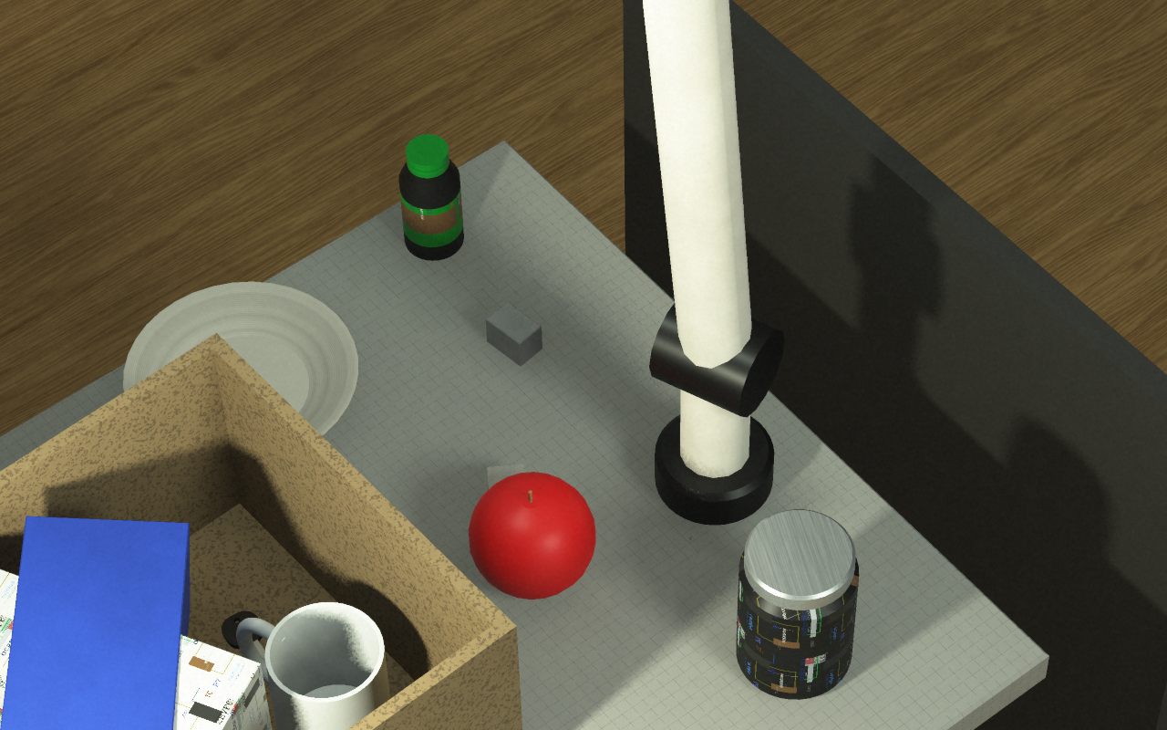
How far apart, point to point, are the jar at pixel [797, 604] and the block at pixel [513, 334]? About 0.35 m, straight-line.
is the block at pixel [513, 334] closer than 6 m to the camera yes
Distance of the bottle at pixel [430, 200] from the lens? Maybe 2.27 m.
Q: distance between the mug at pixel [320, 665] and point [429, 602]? Roughly 0.12 m in a straight line.
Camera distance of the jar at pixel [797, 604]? It's 1.99 m away.
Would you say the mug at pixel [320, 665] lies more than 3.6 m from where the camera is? no
